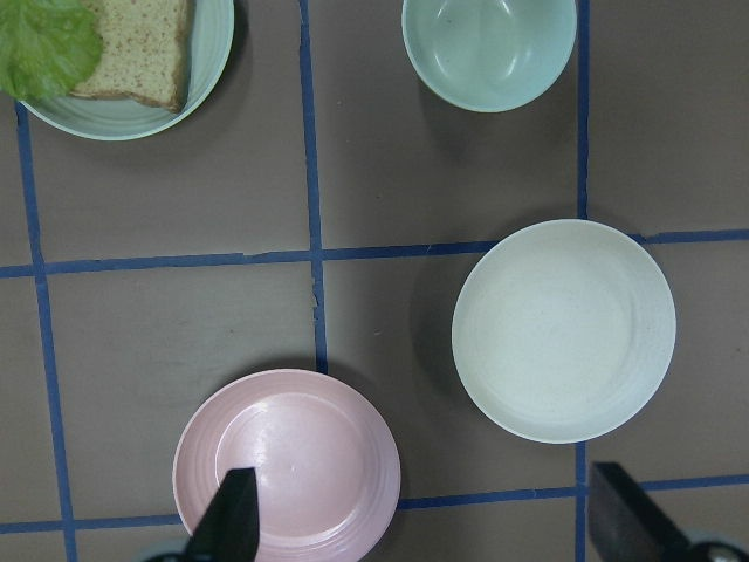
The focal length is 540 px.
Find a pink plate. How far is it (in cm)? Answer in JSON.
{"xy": [287, 461], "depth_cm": 51.1}
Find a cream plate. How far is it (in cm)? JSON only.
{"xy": [563, 330], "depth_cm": 50.5}
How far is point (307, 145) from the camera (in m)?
0.479
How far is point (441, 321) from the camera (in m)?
0.504
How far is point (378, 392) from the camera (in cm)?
51.0
